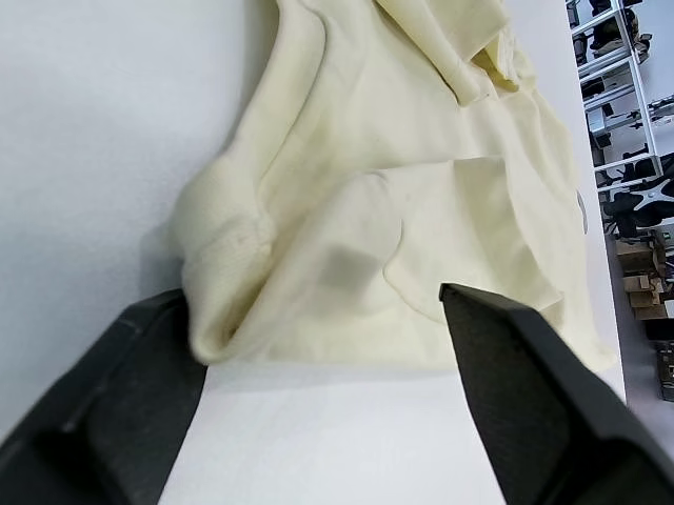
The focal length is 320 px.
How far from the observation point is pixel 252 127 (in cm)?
10.1

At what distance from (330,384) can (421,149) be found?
130mm

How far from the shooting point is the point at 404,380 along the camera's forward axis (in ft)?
0.467

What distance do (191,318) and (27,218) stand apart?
4.1 centimetres

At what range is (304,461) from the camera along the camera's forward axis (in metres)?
0.110

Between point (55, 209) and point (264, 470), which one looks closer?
point (55, 209)

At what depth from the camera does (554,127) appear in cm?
32.0

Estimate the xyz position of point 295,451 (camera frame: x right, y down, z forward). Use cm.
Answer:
(-1.4, 6.0, 10.7)

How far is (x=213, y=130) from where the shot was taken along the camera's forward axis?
0.098 m

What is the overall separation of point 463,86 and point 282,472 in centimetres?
23.6

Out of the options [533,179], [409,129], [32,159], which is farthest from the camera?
[533,179]

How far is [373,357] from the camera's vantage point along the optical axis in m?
0.133

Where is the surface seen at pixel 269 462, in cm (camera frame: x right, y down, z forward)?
(-2.1, 6.0, 10.0)

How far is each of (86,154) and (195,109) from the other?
0.033 m

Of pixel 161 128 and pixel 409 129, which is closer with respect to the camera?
pixel 161 128

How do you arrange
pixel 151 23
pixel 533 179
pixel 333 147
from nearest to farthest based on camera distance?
pixel 151 23 → pixel 333 147 → pixel 533 179

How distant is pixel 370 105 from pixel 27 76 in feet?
0.386

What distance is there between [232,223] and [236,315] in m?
0.025

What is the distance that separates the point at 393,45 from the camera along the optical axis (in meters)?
0.176

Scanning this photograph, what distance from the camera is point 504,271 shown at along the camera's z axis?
19.8 cm

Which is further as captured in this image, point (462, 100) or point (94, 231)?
point (462, 100)

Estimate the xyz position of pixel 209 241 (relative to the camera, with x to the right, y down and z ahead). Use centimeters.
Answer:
(-3.3, -0.8, 8.2)

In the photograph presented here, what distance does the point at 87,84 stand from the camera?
0.263ft
